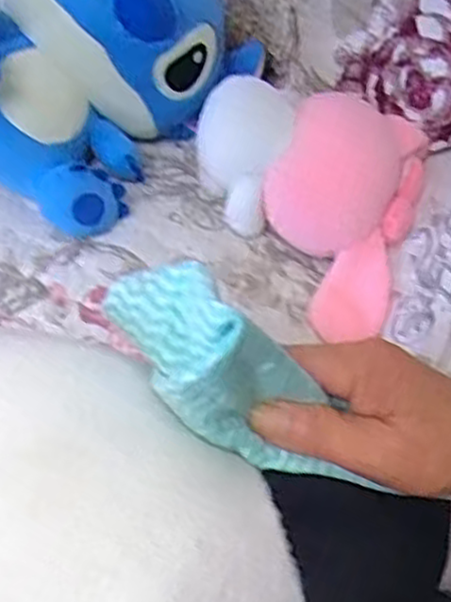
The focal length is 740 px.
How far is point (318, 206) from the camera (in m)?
0.669
